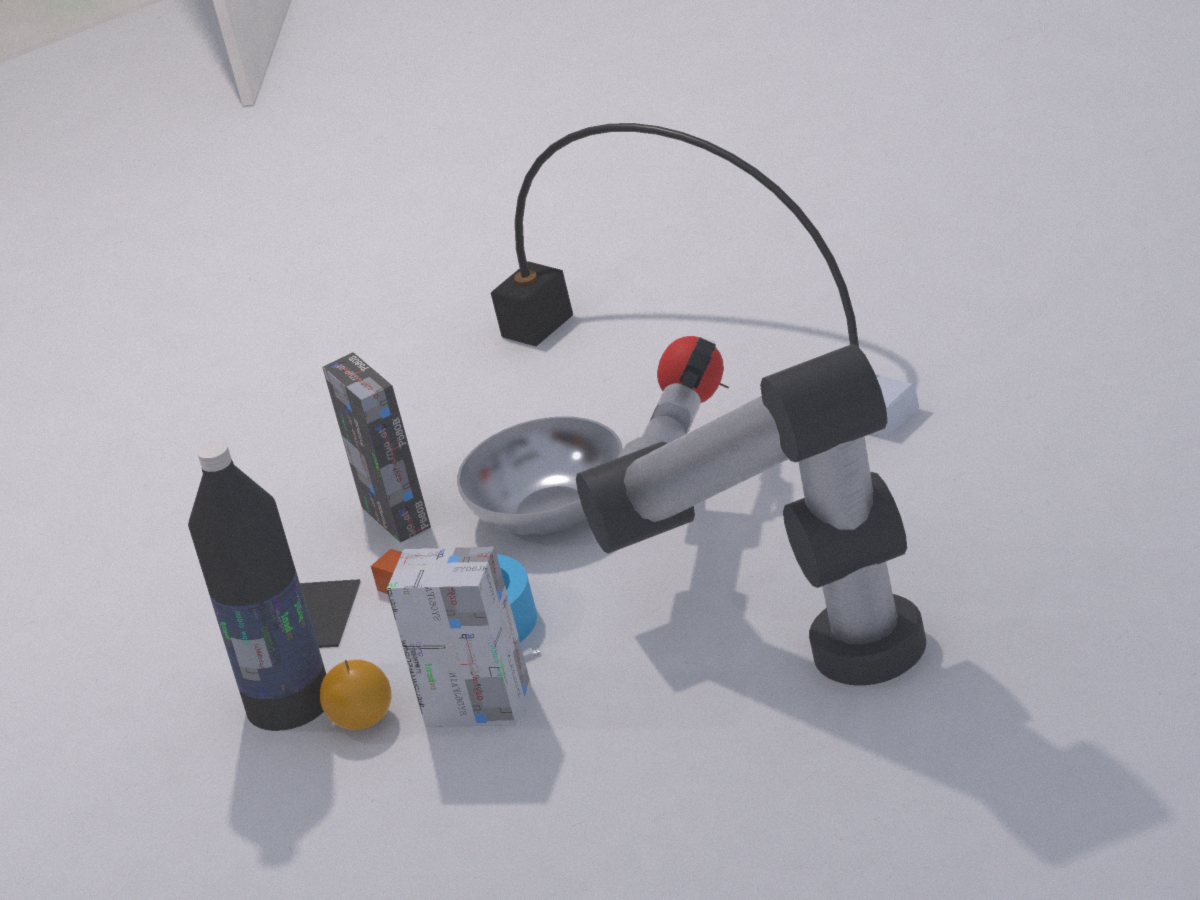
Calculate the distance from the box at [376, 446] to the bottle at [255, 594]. 0.3 m
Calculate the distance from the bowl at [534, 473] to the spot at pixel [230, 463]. 0.5 m
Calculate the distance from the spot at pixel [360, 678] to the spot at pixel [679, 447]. 0.4 m
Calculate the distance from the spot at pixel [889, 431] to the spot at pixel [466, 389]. 0.5 m
